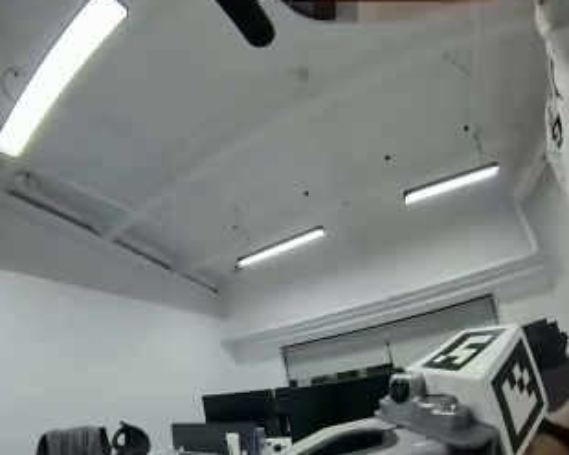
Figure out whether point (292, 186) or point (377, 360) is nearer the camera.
point (292, 186)
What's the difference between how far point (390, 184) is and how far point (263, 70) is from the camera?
~1.70 meters
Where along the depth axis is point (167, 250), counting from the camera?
~4.49 meters
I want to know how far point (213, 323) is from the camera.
~5.02 meters
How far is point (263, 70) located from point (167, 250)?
~3.16 meters
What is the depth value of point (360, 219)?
~4.99 meters
